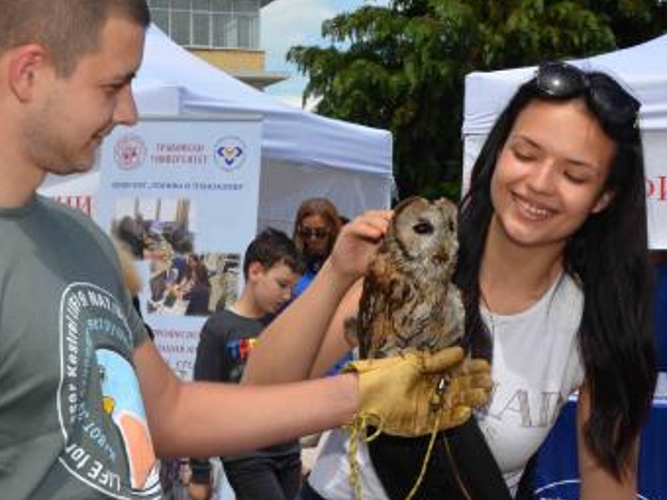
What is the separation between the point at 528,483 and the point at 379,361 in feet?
2.02

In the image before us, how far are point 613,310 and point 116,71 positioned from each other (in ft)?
4.08

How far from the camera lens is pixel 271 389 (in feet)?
6.67

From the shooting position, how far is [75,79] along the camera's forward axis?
4.85ft

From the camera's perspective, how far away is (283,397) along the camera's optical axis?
2.02 metres

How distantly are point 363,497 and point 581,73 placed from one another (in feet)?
3.02

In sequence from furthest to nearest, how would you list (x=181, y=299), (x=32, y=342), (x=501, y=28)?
(x=501, y=28)
(x=181, y=299)
(x=32, y=342)

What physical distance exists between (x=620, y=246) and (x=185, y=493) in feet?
15.0

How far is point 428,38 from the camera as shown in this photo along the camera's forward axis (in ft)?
66.5

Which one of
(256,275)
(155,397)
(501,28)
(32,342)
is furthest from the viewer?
(501,28)

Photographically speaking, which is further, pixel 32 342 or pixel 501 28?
pixel 501 28

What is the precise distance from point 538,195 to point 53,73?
1080 mm

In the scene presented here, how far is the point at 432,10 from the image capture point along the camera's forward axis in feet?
69.4

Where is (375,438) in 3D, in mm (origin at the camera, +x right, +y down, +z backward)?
(76, 341, -2135)

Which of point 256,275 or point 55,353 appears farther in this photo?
point 256,275

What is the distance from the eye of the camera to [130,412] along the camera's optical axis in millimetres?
1600

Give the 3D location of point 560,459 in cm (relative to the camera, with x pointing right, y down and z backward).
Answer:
(123, 114, -647)

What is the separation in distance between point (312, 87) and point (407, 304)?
20.8 metres

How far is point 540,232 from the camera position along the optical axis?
2267mm

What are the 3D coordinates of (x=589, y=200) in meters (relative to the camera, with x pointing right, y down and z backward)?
(0.50, -0.09, -2.30)

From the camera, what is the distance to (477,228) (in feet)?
7.89

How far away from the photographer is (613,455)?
2376 mm

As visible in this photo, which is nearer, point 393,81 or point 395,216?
point 395,216
